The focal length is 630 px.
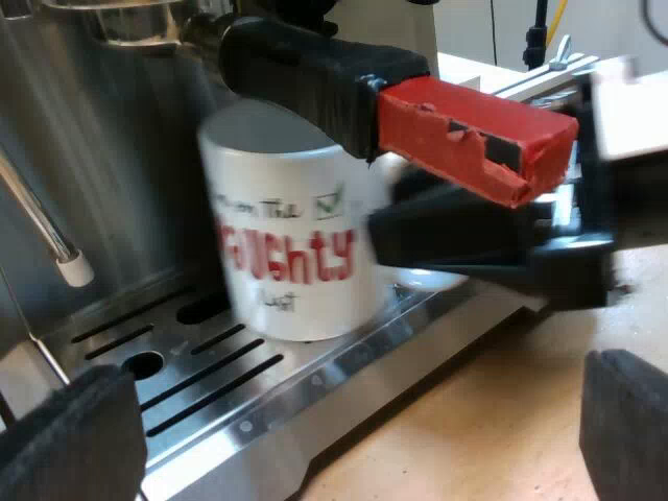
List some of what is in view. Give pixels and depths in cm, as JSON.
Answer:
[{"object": "mug", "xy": [287, 261], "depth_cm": 27.2}, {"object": "desk", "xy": [449, 418], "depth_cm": 32.4}, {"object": "holder", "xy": [458, 130], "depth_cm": 14.6}, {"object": "steam wand", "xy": [42, 224], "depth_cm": 28.6}, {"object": "machine", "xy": [125, 157], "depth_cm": 30.6}, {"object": "drip tray", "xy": [209, 365], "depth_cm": 28.6}]

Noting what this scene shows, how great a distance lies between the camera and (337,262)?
0.904 feet

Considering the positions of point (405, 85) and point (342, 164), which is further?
point (342, 164)

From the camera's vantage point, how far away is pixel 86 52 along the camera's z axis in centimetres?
27.6

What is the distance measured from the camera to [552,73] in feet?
2.17

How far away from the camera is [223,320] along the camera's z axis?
12.28 inches

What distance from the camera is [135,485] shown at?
0.390 feet

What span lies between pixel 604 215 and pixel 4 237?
0.25m

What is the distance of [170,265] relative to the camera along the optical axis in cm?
34.5

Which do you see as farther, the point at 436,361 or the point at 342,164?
the point at 436,361

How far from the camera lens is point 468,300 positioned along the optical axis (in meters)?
0.32

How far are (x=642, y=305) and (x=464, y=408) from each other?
0.14 metres

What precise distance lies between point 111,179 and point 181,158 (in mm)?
37

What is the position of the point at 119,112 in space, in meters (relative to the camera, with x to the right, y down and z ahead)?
(-0.103, -0.071, 0.296)

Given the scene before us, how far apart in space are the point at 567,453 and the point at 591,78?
0.17 meters

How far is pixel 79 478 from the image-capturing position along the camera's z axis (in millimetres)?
99

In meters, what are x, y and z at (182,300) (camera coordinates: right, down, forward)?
(-0.083, 0.018, 0.328)

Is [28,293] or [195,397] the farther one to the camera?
[28,293]
